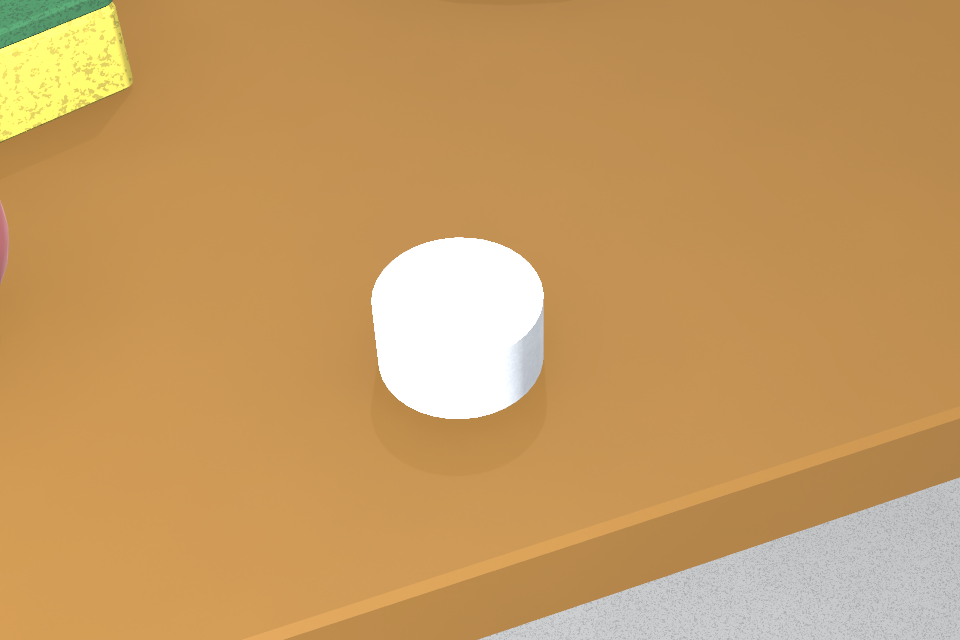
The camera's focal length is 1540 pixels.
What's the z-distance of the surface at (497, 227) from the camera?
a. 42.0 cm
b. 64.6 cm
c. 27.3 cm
a
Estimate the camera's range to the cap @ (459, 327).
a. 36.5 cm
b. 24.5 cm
a
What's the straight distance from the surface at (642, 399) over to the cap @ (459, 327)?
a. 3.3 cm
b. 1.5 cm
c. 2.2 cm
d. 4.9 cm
d
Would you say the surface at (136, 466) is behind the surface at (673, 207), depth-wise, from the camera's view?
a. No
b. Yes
a
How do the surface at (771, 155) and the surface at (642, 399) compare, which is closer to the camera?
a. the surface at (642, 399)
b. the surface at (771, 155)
a
